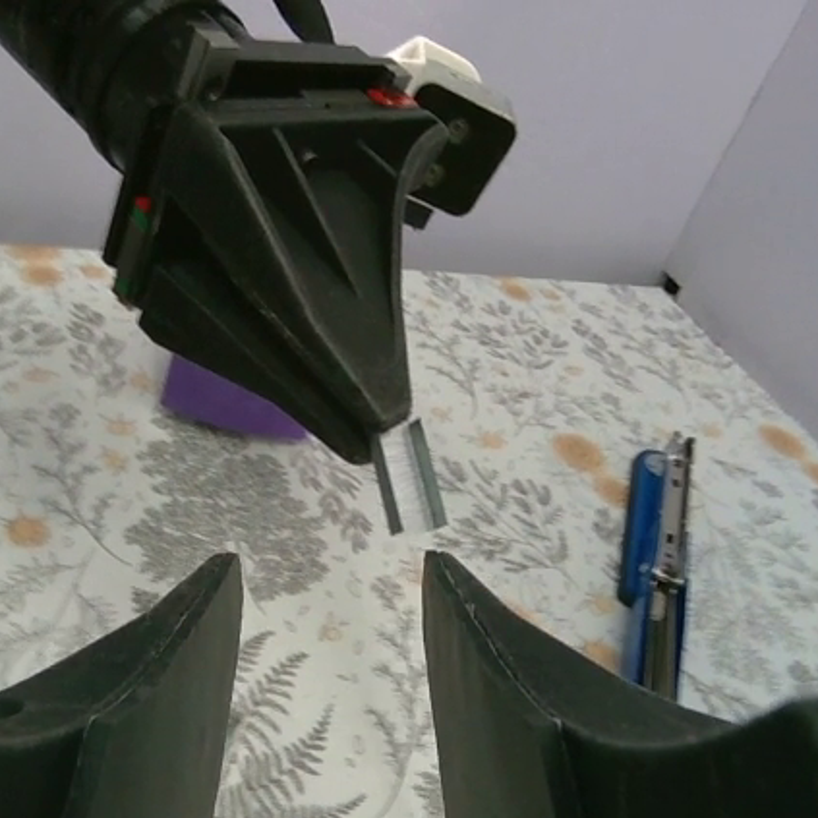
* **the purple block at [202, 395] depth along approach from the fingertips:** 10 inches
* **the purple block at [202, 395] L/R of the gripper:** left
